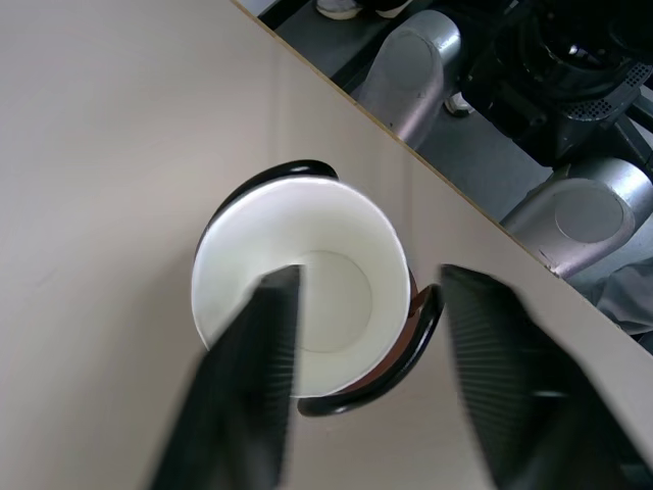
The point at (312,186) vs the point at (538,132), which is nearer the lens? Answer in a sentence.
Out of the point at (312,186) and the point at (538,132), closest to the camera is the point at (312,186).

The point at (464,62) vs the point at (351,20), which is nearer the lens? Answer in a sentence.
Out of the point at (464,62) and the point at (351,20), closest to the camera is the point at (464,62).

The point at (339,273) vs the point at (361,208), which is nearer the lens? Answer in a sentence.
Out of the point at (339,273) and the point at (361,208), closest to the camera is the point at (361,208).

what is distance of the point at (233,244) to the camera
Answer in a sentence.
Seen from the camera, the point at (233,244) lies at a depth of 0.156 meters.

